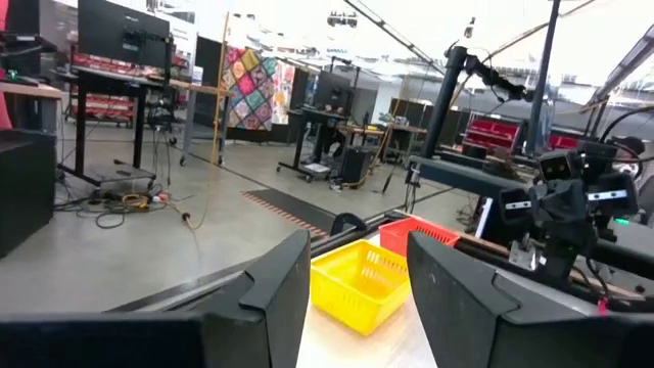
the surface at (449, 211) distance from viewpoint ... 444 cm
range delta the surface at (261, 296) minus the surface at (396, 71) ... -491 cm
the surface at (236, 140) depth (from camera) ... 558 cm
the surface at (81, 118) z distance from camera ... 257 cm
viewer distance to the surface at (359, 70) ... 486 cm
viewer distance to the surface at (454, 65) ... 112 cm
